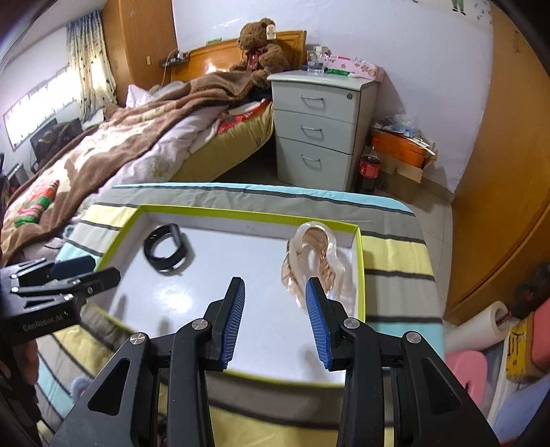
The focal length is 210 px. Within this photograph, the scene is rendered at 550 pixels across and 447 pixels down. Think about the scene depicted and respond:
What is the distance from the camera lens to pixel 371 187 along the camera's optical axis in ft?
3.118

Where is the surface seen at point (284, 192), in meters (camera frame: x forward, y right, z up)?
(0.292, 0.015, 0.054)

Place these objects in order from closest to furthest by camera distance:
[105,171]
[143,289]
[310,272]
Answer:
[310,272], [143,289], [105,171]

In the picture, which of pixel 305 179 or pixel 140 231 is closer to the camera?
pixel 140 231

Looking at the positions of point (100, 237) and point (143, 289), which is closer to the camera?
point (143, 289)

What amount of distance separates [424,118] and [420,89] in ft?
0.552

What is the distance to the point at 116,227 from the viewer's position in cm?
27.0

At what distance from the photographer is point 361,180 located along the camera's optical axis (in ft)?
3.102

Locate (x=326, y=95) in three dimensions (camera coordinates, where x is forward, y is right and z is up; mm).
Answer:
(675, 202, 521)

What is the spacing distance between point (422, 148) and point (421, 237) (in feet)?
2.802

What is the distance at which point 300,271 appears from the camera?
16.7 centimetres

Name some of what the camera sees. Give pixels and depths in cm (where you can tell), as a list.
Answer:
- wristband (166, 248): 23.5 cm
- bangle (315, 256)

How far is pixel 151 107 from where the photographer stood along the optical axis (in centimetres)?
96.4

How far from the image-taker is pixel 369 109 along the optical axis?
79.4 centimetres

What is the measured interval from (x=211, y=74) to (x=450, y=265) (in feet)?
4.906

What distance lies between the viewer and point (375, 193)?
3.346 ft

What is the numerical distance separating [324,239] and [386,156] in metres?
0.912

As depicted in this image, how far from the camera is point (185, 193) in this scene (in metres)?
0.309
